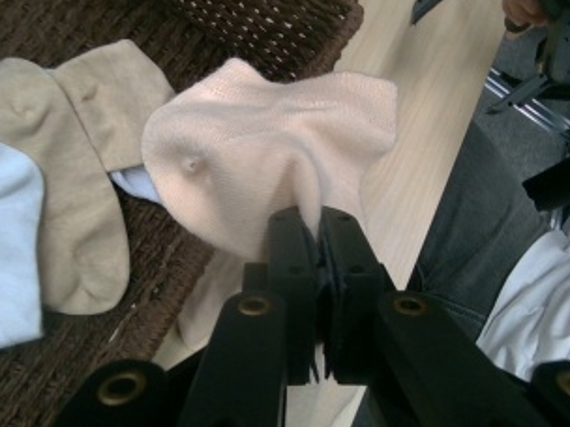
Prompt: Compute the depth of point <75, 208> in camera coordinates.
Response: ~10 inches

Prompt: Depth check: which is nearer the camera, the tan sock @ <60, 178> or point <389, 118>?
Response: Point <389, 118>

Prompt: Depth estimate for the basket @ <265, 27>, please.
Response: ~11 inches

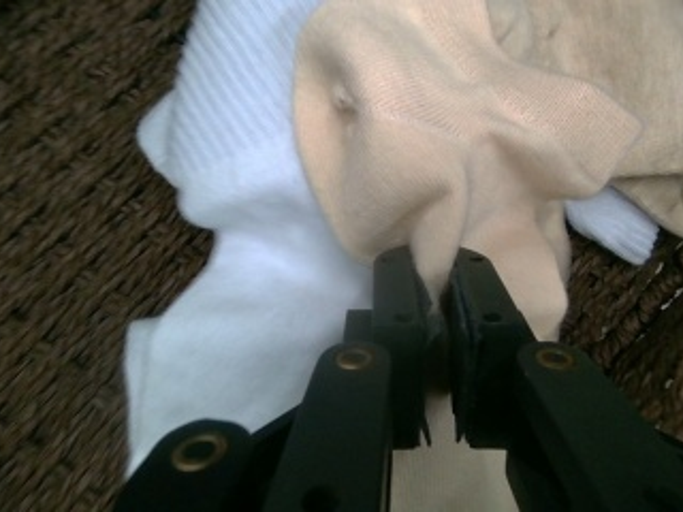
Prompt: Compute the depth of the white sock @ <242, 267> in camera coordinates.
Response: ~6 inches

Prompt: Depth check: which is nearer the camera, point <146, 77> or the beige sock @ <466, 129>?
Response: The beige sock @ <466, 129>

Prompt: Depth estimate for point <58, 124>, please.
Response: ~6 inches

